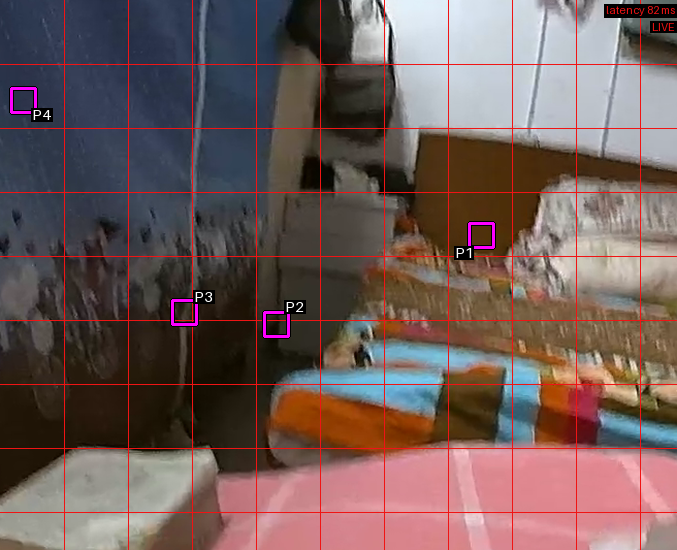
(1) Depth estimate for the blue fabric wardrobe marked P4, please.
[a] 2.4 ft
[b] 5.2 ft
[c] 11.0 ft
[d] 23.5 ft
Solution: a
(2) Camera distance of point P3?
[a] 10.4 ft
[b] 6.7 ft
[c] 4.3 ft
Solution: c
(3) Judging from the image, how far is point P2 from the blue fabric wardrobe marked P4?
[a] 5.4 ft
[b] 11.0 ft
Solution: a
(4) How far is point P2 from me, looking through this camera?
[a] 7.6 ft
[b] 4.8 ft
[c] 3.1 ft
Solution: a
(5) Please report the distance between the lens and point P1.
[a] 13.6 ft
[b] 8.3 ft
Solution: b
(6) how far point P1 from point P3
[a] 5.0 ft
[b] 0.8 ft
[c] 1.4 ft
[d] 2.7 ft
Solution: a
